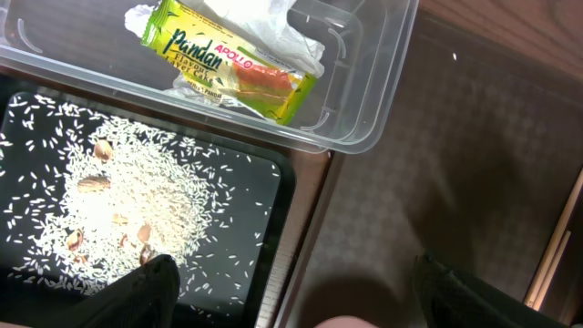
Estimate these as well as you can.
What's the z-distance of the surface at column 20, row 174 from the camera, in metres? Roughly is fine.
It's roughly 0.26 metres from the lens.
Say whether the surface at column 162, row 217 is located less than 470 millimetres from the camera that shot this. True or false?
True.
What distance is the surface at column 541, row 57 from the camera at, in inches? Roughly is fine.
Its depth is about 13 inches.
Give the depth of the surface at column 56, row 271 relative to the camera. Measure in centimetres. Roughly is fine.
Estimated at 27 centimetres.
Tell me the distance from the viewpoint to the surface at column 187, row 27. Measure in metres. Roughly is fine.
The depth is 0.22 metres.
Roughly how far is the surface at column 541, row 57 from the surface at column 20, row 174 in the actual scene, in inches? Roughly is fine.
About 21 inches.
